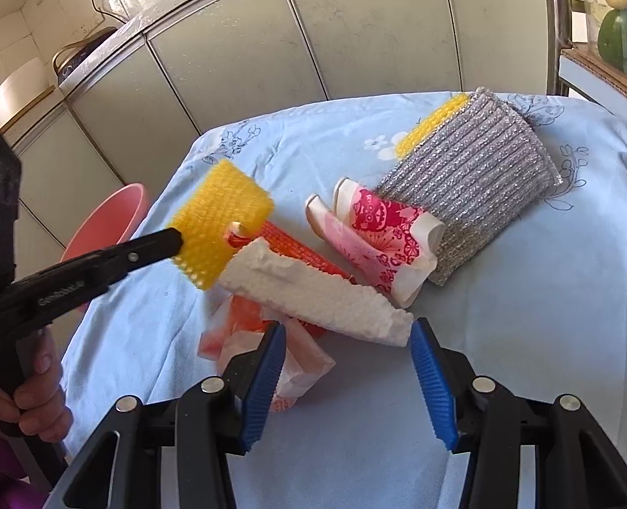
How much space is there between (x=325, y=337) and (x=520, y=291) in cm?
11.7

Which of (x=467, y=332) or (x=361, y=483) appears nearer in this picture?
(x=361, y=483)

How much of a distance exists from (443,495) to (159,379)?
0.656 ft

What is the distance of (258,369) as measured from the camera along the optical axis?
0.090 metres

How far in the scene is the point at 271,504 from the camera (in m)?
0.122

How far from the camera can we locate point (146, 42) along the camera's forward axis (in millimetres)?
596

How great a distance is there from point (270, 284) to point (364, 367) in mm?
66

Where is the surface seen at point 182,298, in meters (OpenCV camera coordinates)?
(-0.110, 0.037, 0.239)

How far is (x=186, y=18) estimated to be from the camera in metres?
0.567

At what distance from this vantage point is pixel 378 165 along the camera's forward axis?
25.1cm

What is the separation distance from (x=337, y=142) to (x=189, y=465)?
295mm

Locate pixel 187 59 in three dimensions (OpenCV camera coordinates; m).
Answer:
(-0.358, -0.519, 0.660)

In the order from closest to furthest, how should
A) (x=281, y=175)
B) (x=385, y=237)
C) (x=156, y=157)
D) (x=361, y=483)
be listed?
(x=361, y=483), (x=385, y=237), (x=281, y=175), (x=156, y=157)

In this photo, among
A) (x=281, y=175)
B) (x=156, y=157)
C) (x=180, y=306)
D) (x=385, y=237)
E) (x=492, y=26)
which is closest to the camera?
(x=385, y=237)

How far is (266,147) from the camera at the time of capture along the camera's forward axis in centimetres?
33.8

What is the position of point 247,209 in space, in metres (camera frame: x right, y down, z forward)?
(-0.042, -0.028, 0.188)

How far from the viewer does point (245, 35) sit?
627 millimetres

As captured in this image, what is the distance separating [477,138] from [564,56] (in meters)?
0.292

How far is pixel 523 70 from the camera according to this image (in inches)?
25.42

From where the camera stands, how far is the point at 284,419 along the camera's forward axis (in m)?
0.152

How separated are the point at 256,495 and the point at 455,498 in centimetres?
10.2

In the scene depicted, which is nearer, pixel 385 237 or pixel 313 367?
pixel 313 367

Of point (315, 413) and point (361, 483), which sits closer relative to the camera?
point (361, 483)
